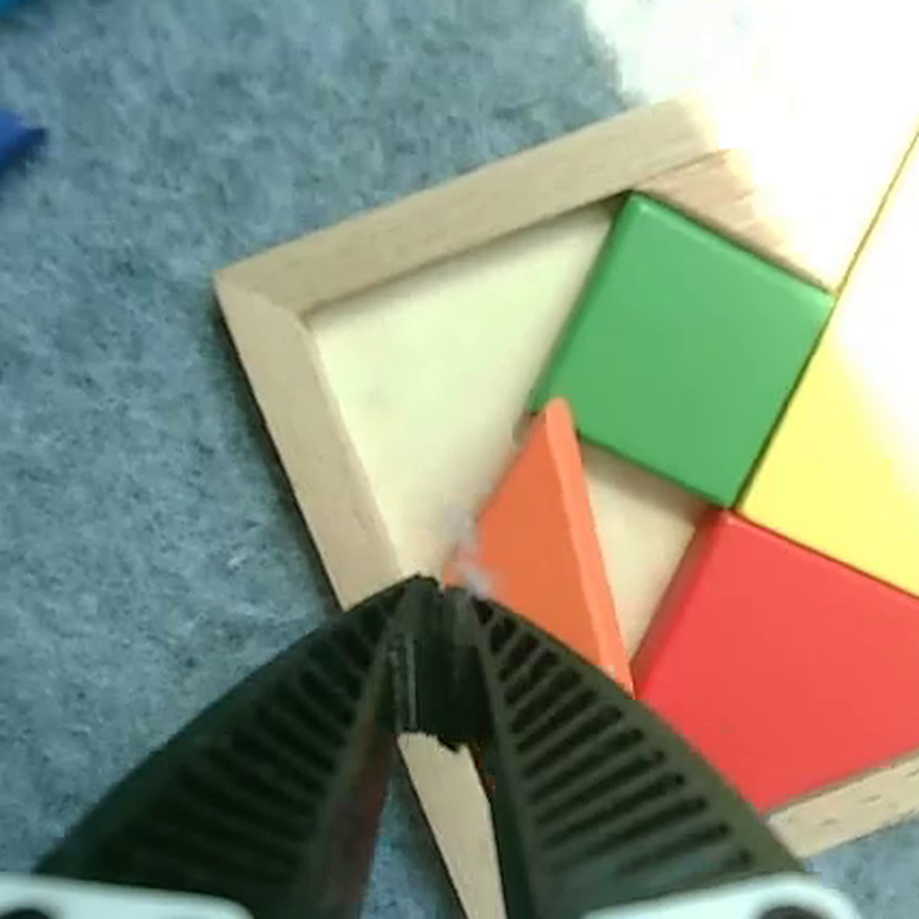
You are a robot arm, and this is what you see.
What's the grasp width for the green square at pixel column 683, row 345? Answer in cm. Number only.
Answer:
3.6
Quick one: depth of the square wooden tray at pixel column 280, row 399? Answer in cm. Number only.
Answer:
14.6
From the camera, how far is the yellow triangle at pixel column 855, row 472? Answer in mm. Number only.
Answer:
151
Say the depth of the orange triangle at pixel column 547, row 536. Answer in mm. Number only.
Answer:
141
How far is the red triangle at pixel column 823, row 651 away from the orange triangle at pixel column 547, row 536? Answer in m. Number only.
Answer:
0.050
